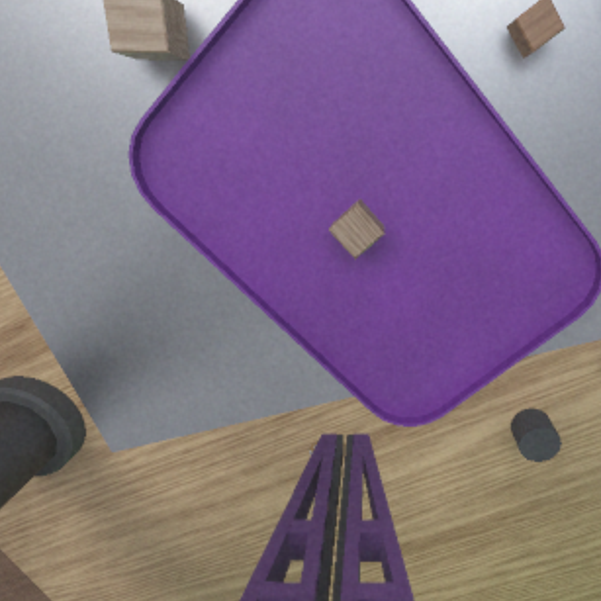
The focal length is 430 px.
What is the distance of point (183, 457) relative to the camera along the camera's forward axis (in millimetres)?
413

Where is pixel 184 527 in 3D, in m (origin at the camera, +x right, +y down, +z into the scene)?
(-0.102, 0.217, 0.445)

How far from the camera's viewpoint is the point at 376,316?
0.325 metres

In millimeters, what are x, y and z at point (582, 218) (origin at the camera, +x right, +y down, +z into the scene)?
(198, -57, 272)

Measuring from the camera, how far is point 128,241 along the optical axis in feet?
1.135

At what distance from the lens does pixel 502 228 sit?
28.3cm

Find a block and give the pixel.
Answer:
(357, 230)

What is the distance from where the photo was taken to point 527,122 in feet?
0.851

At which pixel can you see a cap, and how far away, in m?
(535, 435), 0.310 m

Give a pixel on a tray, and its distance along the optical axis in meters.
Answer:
(386, 136), 0.278 meters

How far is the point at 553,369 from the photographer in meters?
0.315

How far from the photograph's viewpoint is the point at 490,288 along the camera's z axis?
11.79 inches

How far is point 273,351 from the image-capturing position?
0.357 meters
